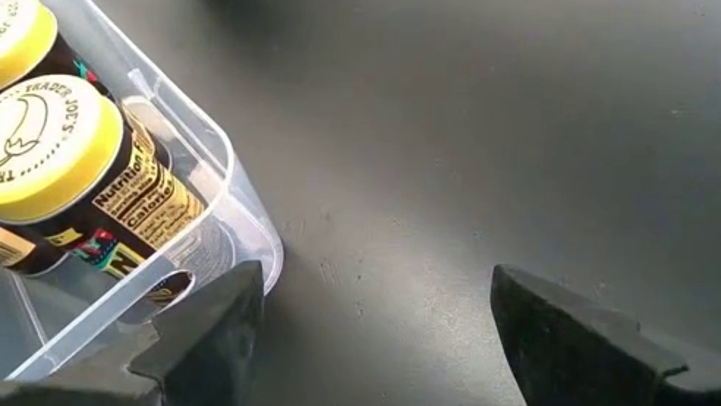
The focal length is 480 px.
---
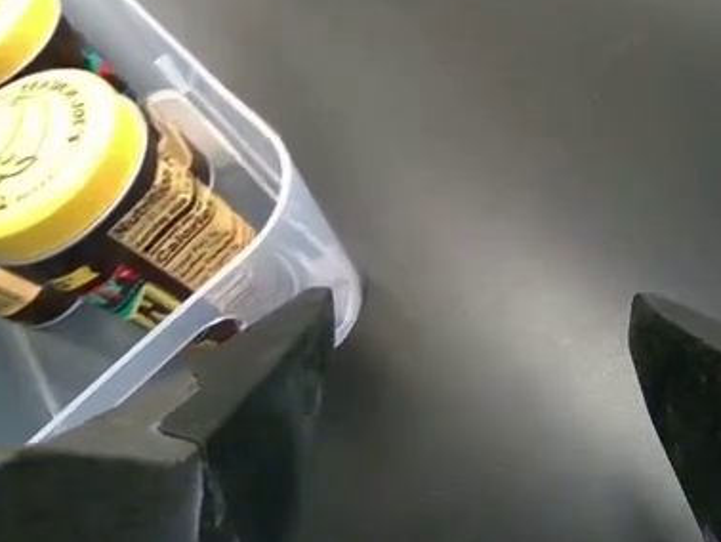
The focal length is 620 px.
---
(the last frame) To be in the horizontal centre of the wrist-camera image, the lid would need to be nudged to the right.
